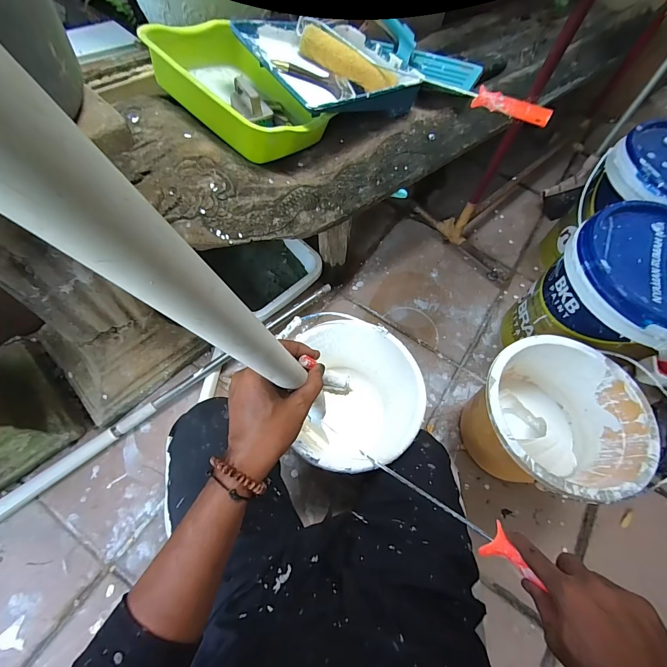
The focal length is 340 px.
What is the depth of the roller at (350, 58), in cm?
77.9
